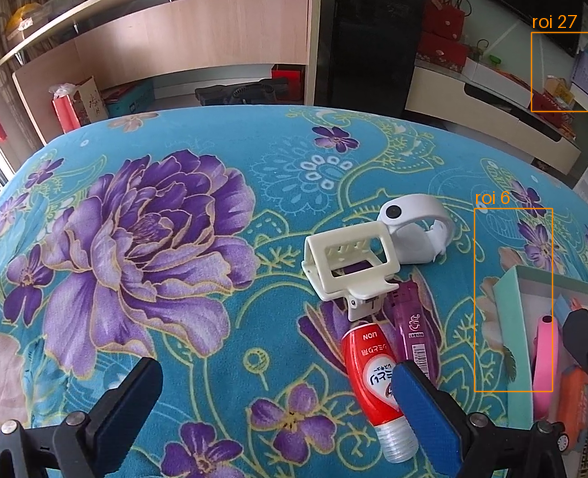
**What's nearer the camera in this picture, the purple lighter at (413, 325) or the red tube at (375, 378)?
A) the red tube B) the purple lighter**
A

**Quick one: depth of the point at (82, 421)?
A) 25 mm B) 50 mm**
B

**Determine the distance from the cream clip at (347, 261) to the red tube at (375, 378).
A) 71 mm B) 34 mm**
A

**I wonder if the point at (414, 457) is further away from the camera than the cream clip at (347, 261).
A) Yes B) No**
B

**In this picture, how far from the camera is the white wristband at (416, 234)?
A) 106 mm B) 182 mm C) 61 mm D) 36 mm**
B

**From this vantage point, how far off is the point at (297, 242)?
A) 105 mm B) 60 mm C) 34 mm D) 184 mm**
D

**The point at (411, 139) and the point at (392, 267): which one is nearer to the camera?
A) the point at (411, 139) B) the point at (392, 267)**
B

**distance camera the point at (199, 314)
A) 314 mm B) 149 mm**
B

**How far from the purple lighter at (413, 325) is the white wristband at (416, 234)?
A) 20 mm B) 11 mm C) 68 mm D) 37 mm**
C

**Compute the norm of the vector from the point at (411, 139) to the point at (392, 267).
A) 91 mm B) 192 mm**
B

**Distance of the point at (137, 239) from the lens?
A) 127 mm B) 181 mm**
B

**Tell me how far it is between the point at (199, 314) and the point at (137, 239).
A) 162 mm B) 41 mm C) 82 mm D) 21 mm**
C

